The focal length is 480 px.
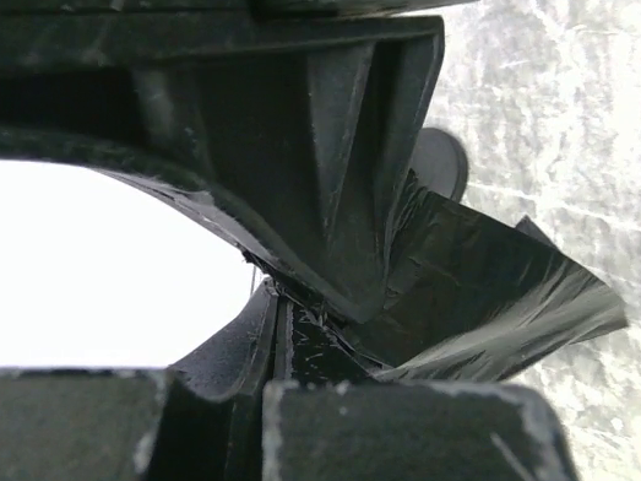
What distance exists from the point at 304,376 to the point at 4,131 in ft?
0.176

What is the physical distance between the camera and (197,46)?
0.206 feet

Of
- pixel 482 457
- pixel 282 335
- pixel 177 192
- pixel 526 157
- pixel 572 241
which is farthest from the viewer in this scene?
pixel 526 157

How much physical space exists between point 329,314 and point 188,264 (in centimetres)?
57.4

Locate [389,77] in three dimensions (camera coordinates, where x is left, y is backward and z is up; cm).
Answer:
(-1.5, -10.7, 3.6)

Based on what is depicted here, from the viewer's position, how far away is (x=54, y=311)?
1.777ft

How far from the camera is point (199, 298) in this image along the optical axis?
2.240ft

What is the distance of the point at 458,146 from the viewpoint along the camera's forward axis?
494 millimetres

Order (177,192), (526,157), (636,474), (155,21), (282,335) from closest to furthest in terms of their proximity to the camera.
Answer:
1. (155,21)
2. (177,192)
3. (282,335)
4. (636,474)
5. (526,157)

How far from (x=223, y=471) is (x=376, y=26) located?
0.077 m

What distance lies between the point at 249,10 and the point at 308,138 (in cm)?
3.3

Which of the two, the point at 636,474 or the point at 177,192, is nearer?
the point at 177,192

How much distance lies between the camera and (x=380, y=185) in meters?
0.122

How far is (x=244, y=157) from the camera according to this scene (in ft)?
0.281

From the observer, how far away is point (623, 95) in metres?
0.391

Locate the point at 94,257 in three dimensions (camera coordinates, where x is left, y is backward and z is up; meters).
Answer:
(0.277, -0.577, -0.020)

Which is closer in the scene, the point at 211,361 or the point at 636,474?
the point at 211,361

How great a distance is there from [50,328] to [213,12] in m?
0.574

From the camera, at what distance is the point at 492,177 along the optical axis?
0.464 m

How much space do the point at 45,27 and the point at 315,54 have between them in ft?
0.164

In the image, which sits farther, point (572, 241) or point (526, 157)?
point (526, 157)

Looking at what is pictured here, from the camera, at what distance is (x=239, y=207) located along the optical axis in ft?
0.283

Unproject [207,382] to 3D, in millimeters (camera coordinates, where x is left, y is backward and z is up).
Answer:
(17, -74, -22)
